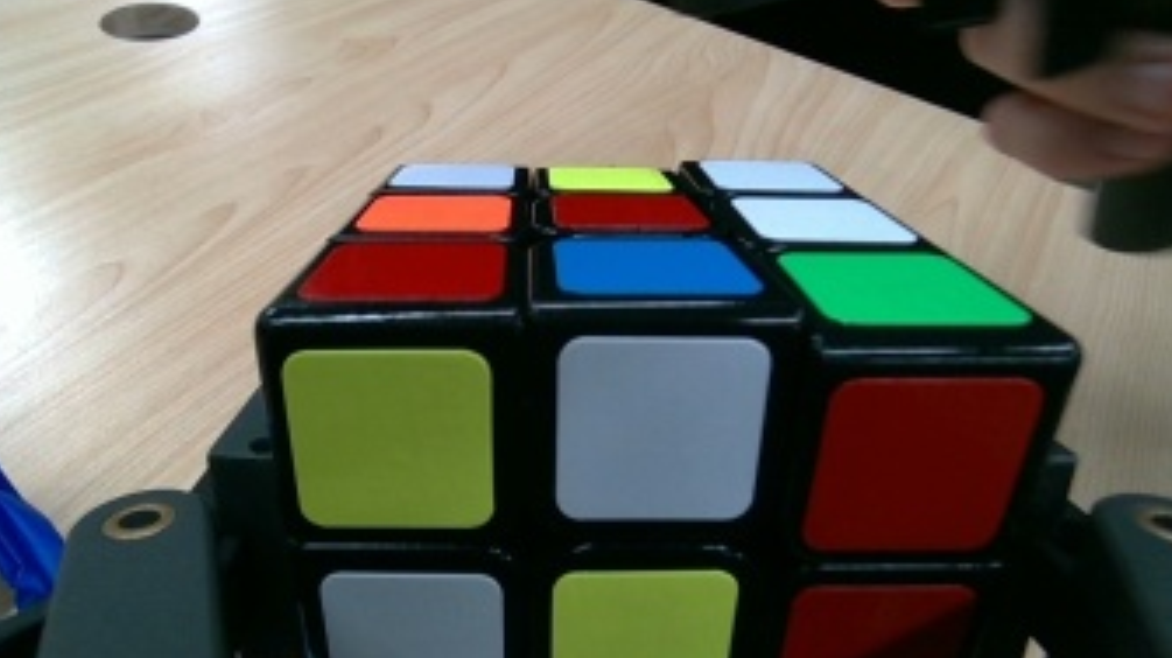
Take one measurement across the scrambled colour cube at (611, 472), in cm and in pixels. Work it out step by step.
True size ≈ 6.4 cm
Edges: (278, 472), (1040, 472)
Size in the image = 1040 − 278 = 762 px
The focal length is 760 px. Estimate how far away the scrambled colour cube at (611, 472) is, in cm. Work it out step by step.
Depth = focal length × true size ÷ size in the image = 760 × 6.4 ÷ 762 = 6.4 cm
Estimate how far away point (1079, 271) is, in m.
0.327
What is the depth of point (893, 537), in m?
0.065
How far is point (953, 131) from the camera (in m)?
0.411
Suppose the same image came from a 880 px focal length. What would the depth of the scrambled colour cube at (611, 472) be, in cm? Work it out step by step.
Depth = focal length × true size ÷ size in the image = 880 × 6.4 ÷ 762 = 7.4 cm
